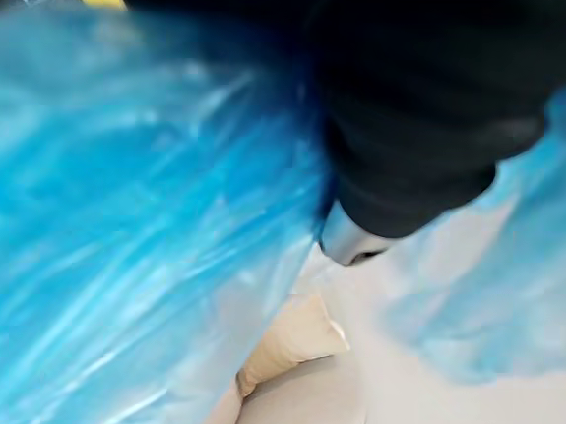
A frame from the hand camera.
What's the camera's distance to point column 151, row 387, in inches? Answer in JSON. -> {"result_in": 4.7}
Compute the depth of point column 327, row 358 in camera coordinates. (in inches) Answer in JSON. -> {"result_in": 36.7}
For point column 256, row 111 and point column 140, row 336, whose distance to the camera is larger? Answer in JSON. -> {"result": "point column 140, row 336"}
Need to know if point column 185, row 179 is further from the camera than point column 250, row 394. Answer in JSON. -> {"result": false}
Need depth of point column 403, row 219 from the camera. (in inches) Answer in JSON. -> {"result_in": 4.2}
